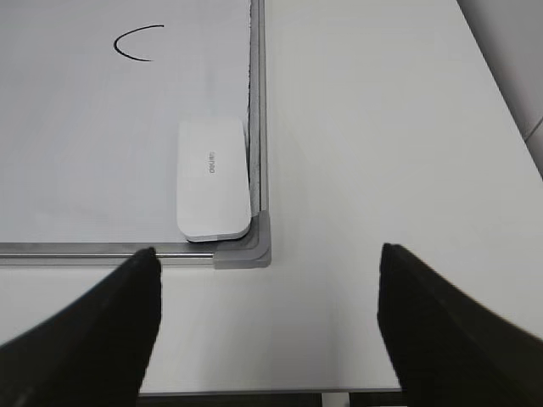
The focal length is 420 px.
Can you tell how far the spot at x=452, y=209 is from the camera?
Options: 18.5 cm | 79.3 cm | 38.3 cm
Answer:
38.3 cm
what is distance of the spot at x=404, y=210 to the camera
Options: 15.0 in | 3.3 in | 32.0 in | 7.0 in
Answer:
15.0 in
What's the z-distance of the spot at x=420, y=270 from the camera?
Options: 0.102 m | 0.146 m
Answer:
0.102 m
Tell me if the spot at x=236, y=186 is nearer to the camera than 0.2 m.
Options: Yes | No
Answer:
No
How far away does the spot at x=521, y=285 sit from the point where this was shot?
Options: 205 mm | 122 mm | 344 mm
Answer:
344 mm
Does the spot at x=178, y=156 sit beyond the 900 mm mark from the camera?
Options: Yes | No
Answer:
No
